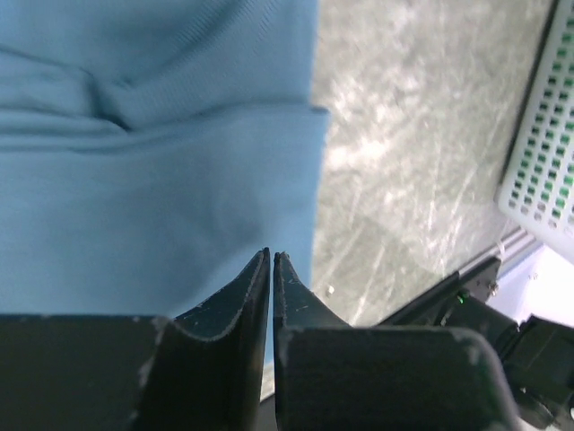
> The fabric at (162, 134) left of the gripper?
Yep.
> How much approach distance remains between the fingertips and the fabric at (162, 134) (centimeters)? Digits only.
3.0
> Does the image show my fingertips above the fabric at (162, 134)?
Nope.
